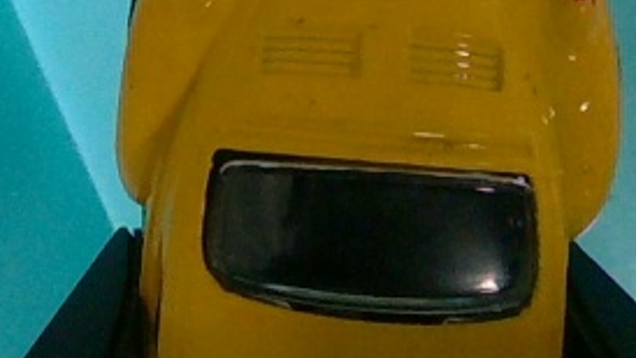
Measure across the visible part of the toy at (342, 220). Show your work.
Actual size ≈ 3.8 cm
Edges: (147, 222), (591, 218)
Size in pixels = √((591 − 147)² + (222 − 218)²) = 444 px
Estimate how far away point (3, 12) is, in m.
0.298
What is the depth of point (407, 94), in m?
0.074
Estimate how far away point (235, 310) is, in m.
0.073
